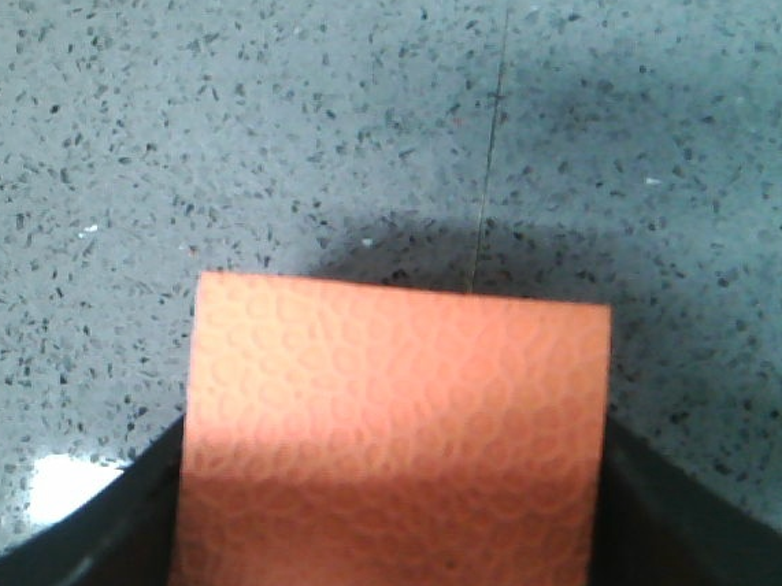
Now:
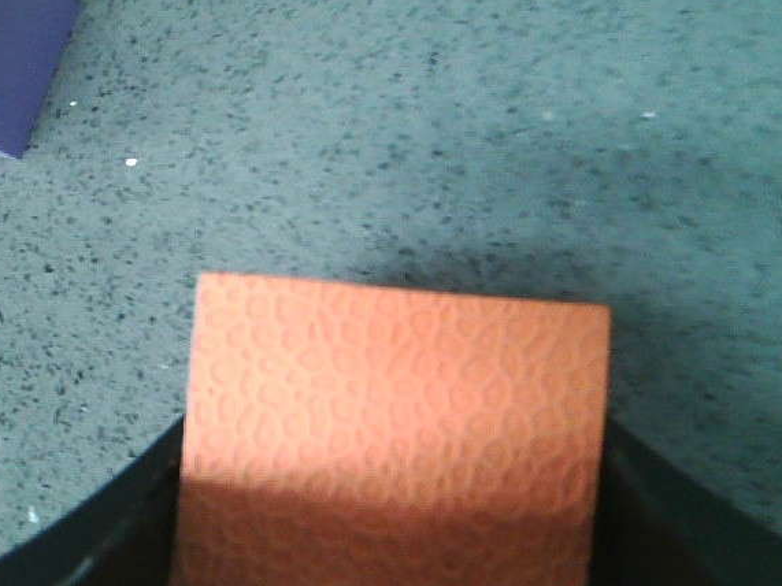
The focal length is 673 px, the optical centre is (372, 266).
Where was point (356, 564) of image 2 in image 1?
moved
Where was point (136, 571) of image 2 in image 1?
on the gripper
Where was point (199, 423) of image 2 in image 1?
moved
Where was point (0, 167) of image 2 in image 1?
out of view
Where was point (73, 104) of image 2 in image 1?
out of view
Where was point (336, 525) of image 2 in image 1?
moved
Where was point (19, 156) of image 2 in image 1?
out of view
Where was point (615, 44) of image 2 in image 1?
out of view
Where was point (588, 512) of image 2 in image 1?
on the gripper
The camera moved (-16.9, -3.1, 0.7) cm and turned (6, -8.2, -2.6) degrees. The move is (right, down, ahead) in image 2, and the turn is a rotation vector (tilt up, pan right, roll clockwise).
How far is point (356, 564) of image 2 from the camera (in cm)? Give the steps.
Same point in image 1: it moved, so can't triangulate
Estimated depth: about 8.2 cm
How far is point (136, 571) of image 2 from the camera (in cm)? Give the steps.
Same point in image 1: it moves with the camera, so can't triangulate
Estimated depth: about 6.9 cm
